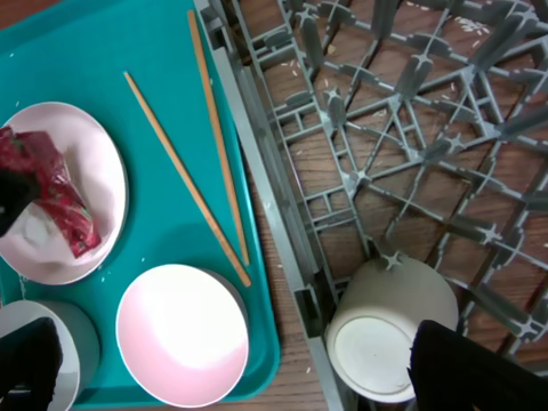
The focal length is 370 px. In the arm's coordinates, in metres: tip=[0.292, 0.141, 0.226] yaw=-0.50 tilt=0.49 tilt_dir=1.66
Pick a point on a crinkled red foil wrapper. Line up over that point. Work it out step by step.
Crinkled red foil wrapper: pixel (43, 186)
Going straight down, the gripper lands at: (299, 255)
Offset right in the picture ≈ -0.240 m
Offset up in the picture ≈ 0.043 m
Picture right, in the arm's axes = (cos(yaw), sin(yaw)) = (cos(-0.50), sin(-0.50)) = (0.878, -0.479)
Picture up, in the arm's axes = (-sin(yaw), cos(yaw)) = (0.479, 0.878)
Move = offset right * picture right + offset up * picture up = -0.240 * (0.878, -0.479) + 0.043 * (0.479, 0.878) = (-0.190, 0.153) m
Goal = tip + move = (0.292, 0.141) + (-0.190, 0.153) = (0.102, 0.294) m
Length of the move = sqrt((-0.190)^2 + 0.153^2) = 0.244 m
Lined up before the move (within 0.02 m)? 0.244 >= 0.02, so no
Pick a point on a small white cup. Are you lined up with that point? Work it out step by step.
Small white cup: pixel (387, 335)
Going straight down, the gripper lands at: (299, 255)
Offset right in the picture ≈ 0.050 m
Offset up in the picture ≈ -0.037 m
Picture right, in the arm's axes = (cos(yaw), sin(yaw)) = (cos(-0.50), sin(-0.50)) = (0.878, -0.479)
Picture up, in the arm's axes = (-sin(yaw), cos(yaw)) = (0.479, 0.878)
Move = offset right * picture right + offset up * picture up = 0.050 * (0.878, -0.479) + (-0.037) * (0.479, 0.878) = (0.026, -0.056) m
Goal = tip + move = (0.292, 0.141) + (0.026, -0.056) = (0.318, 0.085) m
Length of the move = sqrt(0.026^2 + (-0.056)^2) = 0.062 m
Lined up (within 0.02 m)? 0.062 >= 0.02, so no
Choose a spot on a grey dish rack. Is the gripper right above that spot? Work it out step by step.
Grey dish rack: pixel (420, 136)
Going straight down, the gripper lands at: (299, 255)
Offset right in the picture ≈ 0.082 m
Offset up in the picture ≈ 0.082 m
Picture right, in the arm's axes = (cos(yaw), sin(yaw)) = (cos(-0.50), sin(-0.50)) = (0.878, -0.479)
Picture up, in the arm's axes = (-sin(yaw), cos(yaw)) = (0.479, 0.878)
Move = offset right * picture right + offset up * picture up = 0.082 * (0.878, -0.479) + 0.082 * (0.479, 0.878) = (0.111, 0.033) m
Goal = tip + move = (0.292, 0.141) + (0.111, 0.033) = (0.403, 0.174) m
Length of the move = sqrt(0.111^2 + 0.033^2) = 0.116 m
Lined up (within 0.02 m)? 0.116 >= 0.02, so no
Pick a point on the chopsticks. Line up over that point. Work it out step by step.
Chopsticks: pixel (198, 195)
Going straight down, the gripper lands at: (299, 255)
Offset right in the picture ≈ -0.104 m
Offset up in the picture ≈ 0.036 m
Picture right, in the arm's axes = (cos(yaw), sin(yaw)) = (cos(-0.50), sin(-0.50)) = (0.878, -0.479)
Picture up, in the arm's axes = (-sin(yaw), cos(yaw)) = (0.479, 0.878)
Move = offset right * picture right + offset up * picture up = -0.104 * (0.878, -0.479) + 0.036 * (0.479, 0.878) = (-0.074, 0.081) m
Goal = tip + move = (0.292, 0.141) + (-0.074, 0.081) = (0.218, 0.222) m
Length of the move = sqrt((-0.074)^2 + 0.081^2) = 0.110 m
Lined up before the move (within 0.02 m)? 0.110 >= 0.02, so no
